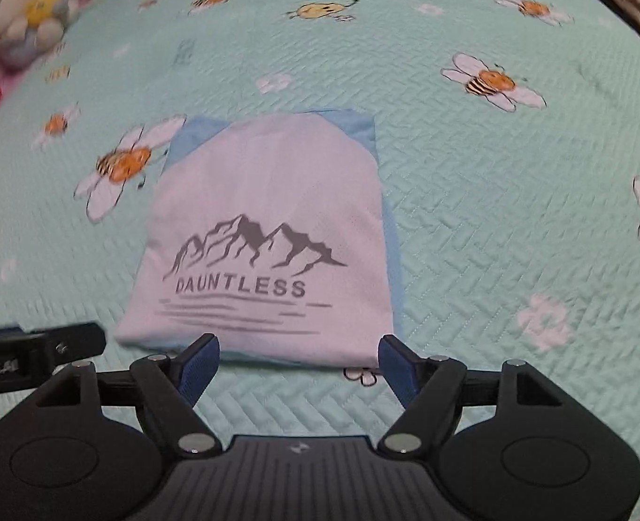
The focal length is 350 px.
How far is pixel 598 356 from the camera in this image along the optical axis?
0.224 metres

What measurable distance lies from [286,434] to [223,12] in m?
0.755

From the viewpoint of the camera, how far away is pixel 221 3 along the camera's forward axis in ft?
2.013

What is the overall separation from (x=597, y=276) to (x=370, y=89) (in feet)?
1.090

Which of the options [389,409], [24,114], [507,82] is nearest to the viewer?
[389,409]

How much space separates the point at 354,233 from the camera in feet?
0.936

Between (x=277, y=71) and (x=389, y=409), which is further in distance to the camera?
(x=277, y=71)

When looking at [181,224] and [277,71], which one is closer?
[181,224]

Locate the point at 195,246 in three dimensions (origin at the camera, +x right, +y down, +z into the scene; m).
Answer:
(-0.110, -0.012, 0.298)

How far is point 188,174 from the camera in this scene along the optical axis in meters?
0.342

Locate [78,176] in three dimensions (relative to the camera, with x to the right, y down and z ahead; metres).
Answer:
(-0.349, -0.122, 0.414)

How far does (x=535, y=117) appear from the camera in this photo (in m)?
0.350

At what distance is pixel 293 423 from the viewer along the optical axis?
24.3cm

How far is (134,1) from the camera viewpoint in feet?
2.567

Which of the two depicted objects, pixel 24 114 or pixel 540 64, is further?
pixel 24 114

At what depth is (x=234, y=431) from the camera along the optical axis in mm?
244

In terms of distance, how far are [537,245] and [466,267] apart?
3.06 inches

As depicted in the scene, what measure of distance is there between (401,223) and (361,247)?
0.174 ft

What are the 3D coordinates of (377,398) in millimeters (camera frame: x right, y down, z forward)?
(43, 101, 244)

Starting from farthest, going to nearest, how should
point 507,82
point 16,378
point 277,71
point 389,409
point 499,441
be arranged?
1. point 277,71
2. point 507,82
3. point 389,409
4. point 16,378
5. point 499,441

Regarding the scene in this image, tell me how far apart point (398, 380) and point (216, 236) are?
22.1cm

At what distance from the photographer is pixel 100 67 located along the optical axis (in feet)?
1.889

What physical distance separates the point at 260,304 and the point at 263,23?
21.12 inches
